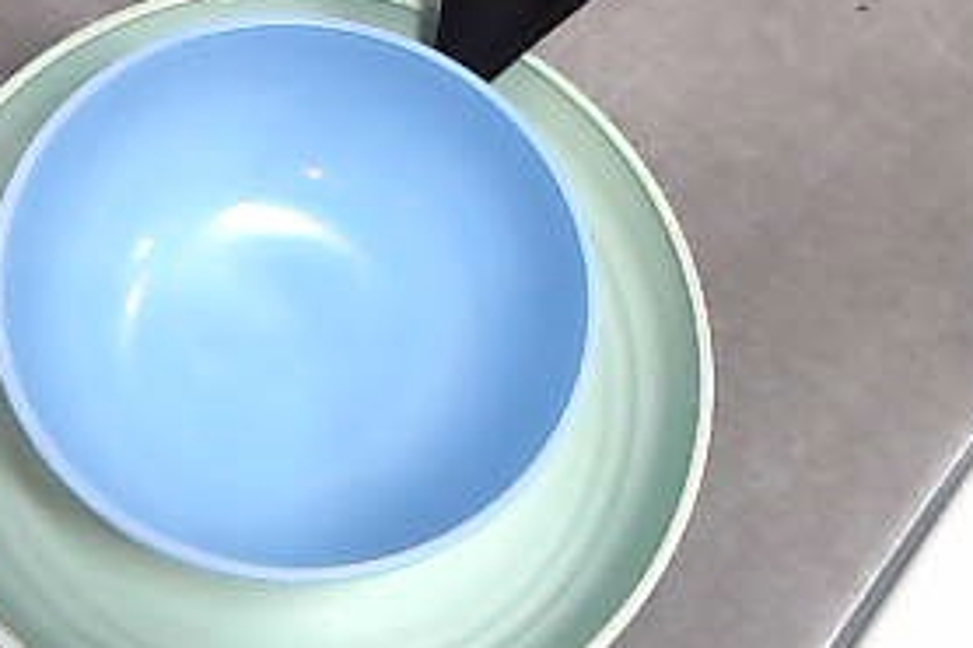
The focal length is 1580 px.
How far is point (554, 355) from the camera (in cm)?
40.4
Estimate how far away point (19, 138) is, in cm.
43.2
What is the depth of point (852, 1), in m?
0.550
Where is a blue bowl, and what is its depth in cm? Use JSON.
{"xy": [295, 295], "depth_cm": 43.2}
